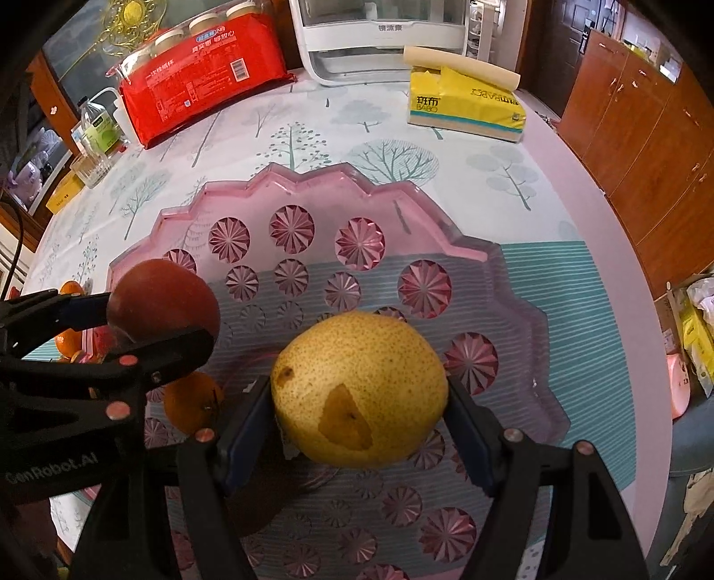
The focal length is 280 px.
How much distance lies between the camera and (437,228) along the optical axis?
0.123 meters

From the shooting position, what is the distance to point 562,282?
0.175 metres

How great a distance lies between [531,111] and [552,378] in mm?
410

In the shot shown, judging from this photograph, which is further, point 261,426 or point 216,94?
point 216,94

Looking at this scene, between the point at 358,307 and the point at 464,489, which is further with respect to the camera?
the point at 358,307

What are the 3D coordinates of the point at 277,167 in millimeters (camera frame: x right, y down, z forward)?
(-47, -82, 141)

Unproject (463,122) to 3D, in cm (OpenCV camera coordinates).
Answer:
(11.9, -20.8, 24.0)

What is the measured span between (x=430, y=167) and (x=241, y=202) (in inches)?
6.91

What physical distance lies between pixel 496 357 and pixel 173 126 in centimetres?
54.0

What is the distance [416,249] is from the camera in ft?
0.435

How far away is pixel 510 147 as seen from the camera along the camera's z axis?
0.793 ft

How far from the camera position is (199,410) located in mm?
125

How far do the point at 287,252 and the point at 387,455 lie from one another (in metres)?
0.125

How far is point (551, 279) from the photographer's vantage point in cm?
17.7

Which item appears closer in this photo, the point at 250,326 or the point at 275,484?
the point at 275,484

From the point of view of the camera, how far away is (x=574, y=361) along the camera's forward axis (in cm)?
15.2

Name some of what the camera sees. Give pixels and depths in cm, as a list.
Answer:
- speckled yellow pear [359,387]: 8.6 cm
- apple [162,300]: 9.6 cm

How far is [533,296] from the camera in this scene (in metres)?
0.173
